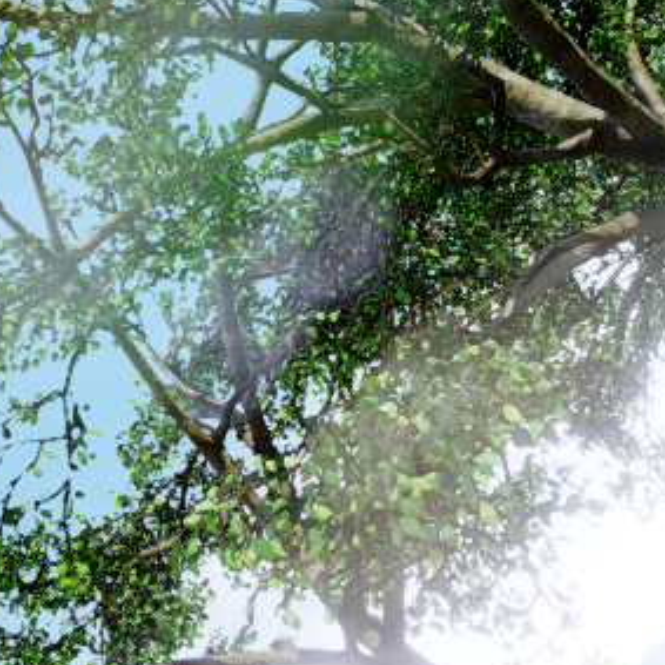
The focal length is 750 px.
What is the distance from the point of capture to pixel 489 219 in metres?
18.7

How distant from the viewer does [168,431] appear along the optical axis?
72.0 feet

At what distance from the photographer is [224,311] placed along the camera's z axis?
13.6 metres

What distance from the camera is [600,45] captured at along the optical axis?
420 inches

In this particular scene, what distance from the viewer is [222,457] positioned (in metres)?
13.0

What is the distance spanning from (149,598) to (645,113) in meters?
12.1

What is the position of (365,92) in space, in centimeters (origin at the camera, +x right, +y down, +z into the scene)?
(59, -429, 1371)

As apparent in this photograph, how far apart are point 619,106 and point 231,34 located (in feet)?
16.1

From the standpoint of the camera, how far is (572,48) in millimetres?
7733

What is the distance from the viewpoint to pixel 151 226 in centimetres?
956

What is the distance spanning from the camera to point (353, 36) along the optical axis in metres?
9.85

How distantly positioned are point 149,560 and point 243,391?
164 inches

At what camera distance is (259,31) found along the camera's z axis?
981 centimetres

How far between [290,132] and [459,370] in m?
4.94

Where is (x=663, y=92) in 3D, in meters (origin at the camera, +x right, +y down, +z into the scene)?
(9.05, -6.51, 20.71)

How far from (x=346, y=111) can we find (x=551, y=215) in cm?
982

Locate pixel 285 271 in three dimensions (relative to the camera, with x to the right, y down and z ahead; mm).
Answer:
(-971, -1239, 15598)
